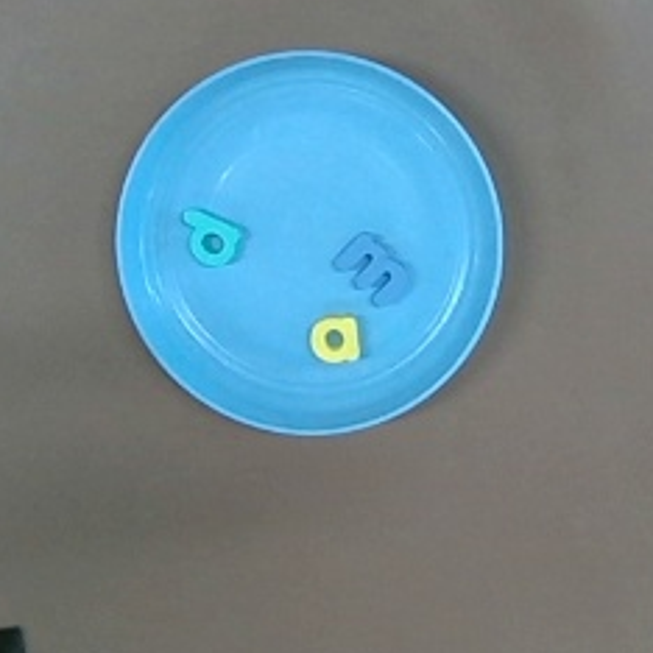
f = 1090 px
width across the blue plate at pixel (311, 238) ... 19.8 cm
